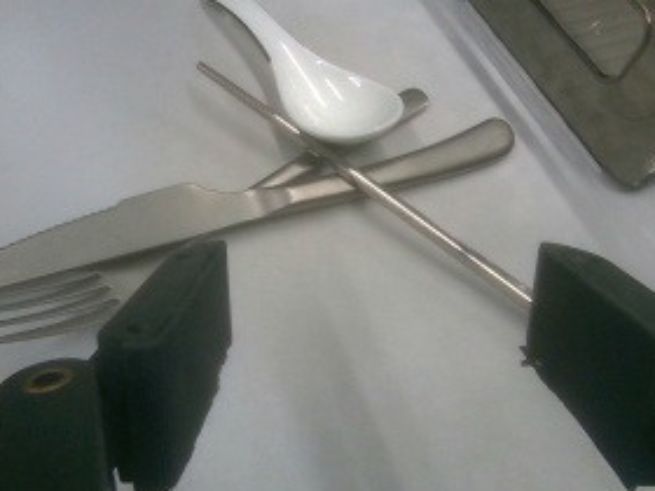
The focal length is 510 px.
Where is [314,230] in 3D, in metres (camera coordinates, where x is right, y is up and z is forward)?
(-0.005, 0.006, 0.195)

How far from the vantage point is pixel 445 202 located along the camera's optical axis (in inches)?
8.15

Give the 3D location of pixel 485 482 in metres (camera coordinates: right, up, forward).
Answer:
(0.049, -0.074, 0.157)

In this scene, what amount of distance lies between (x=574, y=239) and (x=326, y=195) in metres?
0.102

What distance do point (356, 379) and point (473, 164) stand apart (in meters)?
0.104

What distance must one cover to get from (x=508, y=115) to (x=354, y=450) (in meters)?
0.164

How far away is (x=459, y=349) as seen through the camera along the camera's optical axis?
6.96 inches

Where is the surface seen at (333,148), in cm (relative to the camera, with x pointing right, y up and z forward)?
(0.2, 4.0, 21.2)

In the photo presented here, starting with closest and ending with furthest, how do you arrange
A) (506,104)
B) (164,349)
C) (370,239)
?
1. (164,349)
2. (370,239)
3. (506,104)

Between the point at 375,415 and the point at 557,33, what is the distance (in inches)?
7.04

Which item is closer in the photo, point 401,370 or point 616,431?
point 616,431

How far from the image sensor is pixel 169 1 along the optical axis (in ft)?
0.823

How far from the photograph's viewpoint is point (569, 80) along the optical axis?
0.221 metres

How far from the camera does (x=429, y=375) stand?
172 millimetres

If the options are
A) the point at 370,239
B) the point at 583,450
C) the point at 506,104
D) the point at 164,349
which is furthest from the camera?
the point at 506,104

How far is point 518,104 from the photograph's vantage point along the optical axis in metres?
0.239

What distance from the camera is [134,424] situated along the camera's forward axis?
69 millimetres

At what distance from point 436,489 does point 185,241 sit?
4.57 inches

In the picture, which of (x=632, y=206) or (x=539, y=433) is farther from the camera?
(x=632, y=206)

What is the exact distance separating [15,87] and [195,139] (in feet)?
0.267

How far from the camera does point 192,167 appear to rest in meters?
0.204

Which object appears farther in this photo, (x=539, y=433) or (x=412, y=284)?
(x=412, y=284)

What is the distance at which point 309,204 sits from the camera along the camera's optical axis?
0.632 ft
